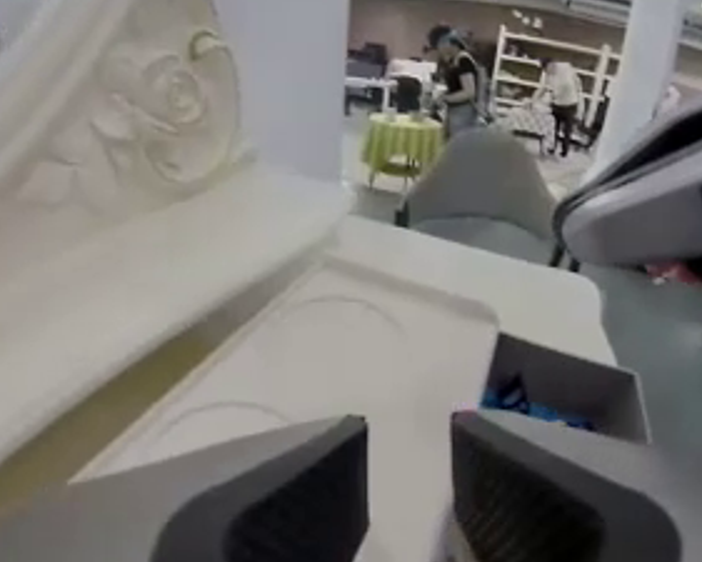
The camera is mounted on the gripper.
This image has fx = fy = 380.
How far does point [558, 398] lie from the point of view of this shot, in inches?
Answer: about 9.7 inches
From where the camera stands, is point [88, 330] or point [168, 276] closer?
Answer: point [88, 330]
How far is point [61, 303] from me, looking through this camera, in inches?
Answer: about 8.4 inches
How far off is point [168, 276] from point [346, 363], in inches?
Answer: about 5.2 inches
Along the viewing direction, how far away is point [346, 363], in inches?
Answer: about 8.5 inches
